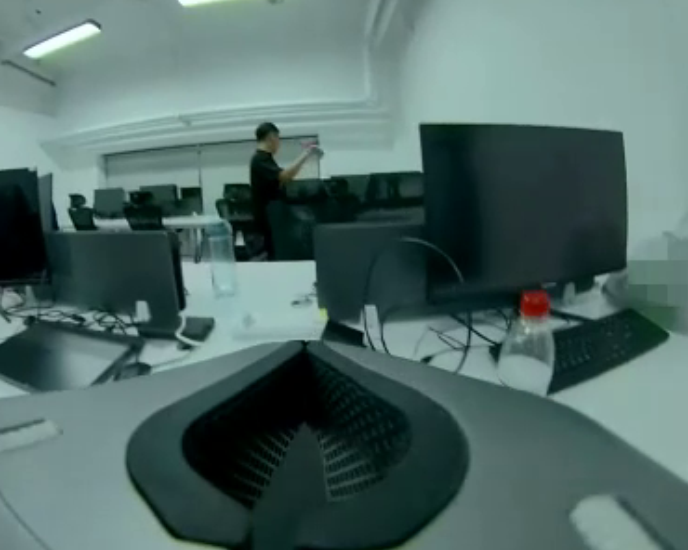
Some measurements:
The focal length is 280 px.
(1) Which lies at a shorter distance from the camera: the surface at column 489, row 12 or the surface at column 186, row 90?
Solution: surface at column 489, row 12
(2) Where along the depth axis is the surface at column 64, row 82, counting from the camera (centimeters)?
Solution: 247
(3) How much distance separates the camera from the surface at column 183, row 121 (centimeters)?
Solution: 279
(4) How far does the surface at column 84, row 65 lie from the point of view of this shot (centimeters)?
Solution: 243
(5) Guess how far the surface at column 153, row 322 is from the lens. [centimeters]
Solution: 65
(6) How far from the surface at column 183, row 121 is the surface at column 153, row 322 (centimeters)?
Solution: 332
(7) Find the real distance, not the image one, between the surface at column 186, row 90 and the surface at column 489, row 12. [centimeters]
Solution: 360
